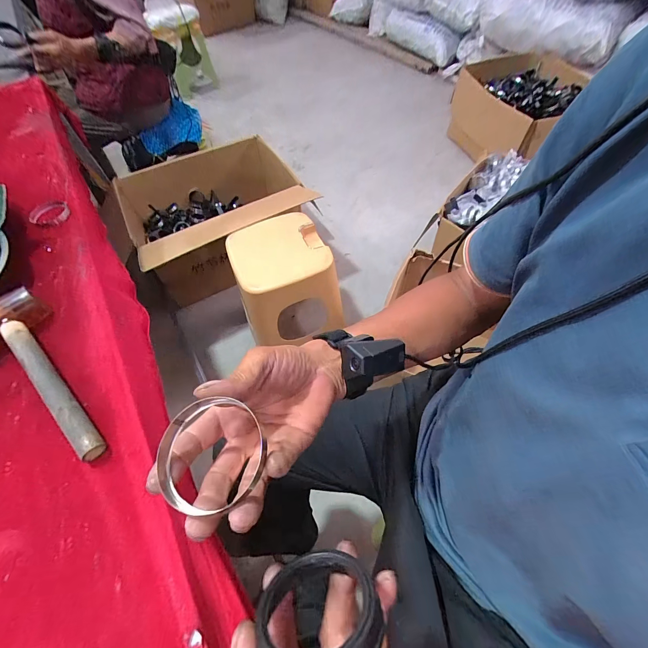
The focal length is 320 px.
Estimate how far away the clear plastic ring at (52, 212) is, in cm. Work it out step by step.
Endpoints: (29, 215), (70, 212)
True span ~ 8.5 cm
Span in pixels = sqrt((70 - 29)**2 + (215 - 212)**2) = 41 px
Distance = focal length * true span / span in pixels = 320 * 8.5 / 41 = 66.3 cm
